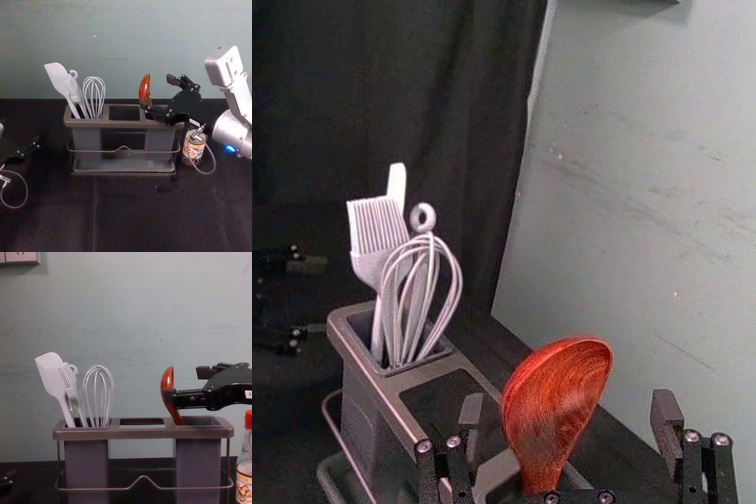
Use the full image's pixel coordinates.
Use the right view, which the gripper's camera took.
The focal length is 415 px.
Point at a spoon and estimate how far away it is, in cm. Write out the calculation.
Location: (553, 403)
Opposite edges: (518, 459), (580, 337)
Size in pixels = √((580 - 518)² + (459 - 337)²) = 137 px
Actual size ≈ 6.3 cm
Depth = focal length · actual size / size in pixels = 415 · 6.3 / 137 = 19.1 cm
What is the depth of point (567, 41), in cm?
78.1
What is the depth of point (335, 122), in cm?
71.9
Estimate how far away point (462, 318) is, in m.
0.594
